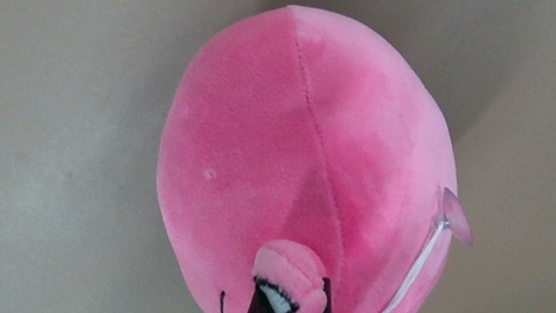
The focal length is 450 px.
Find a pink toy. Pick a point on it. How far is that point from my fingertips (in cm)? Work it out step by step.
Where the fingertips would meet: pixel (294, 301), depth ≈ 16.4 cm
Pink toy: pixel (306, 171), depth ≈ 15.8 cm
Ahead = object depth - fingertip depth = 15.8 - 16.4 = -0.6 cm
Right of the fingertips ≈ 0.5 cm
Down from the fingertips ≈ -4.8 cm
Total distance = sqrt(ahead^2 + right^2 + down^2) = sqrt((-0.6)^2 + 0.5^2 + (-4.8)^2) = 4.9 cm
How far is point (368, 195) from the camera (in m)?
0.163
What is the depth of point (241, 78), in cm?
16.7
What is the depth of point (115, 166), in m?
0.334
